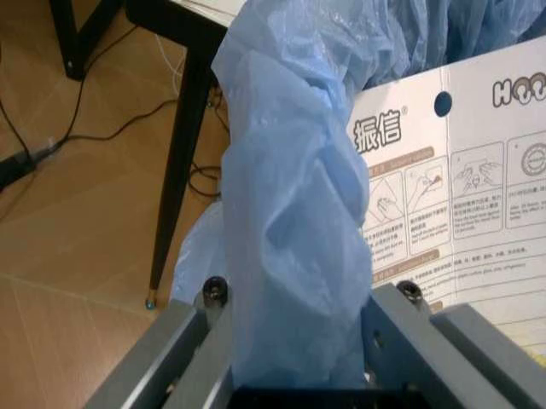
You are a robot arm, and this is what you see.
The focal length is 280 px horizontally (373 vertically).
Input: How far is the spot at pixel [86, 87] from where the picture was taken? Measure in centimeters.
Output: 113.9 cm
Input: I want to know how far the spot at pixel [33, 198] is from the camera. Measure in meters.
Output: 0.889 m
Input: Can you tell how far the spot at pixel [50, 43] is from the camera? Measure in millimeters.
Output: 1176 mm
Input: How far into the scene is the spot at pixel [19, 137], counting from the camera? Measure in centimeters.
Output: 95.3 cm
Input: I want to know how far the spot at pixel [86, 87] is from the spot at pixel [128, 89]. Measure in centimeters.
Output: 15.6 cm
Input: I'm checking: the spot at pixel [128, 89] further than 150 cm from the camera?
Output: no
